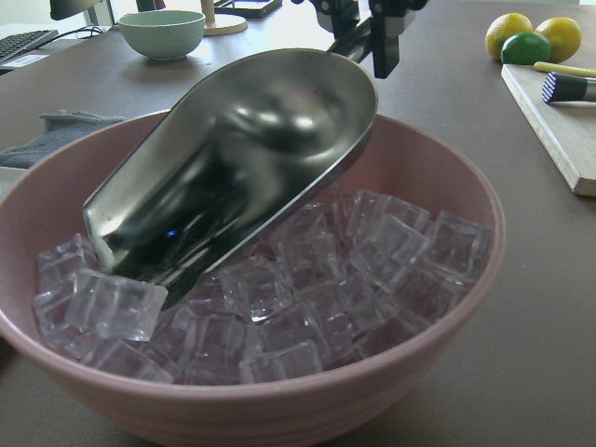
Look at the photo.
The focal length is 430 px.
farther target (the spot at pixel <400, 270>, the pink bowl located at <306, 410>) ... The spot at pixel <400, 270>
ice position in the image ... <391, 250>
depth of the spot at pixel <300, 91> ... 21.9 centimetres
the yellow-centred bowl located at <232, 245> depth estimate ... Yellow-centred bowl not found
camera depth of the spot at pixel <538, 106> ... 47.2 centimetres
